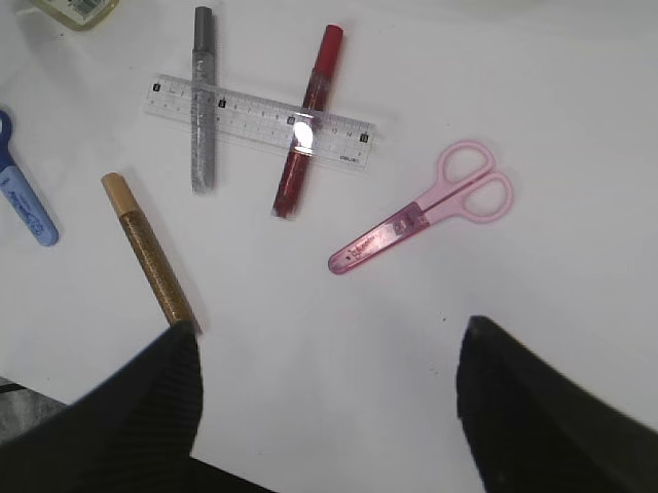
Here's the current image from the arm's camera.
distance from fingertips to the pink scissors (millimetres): 211
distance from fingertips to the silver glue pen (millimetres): 293
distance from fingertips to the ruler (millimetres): 216
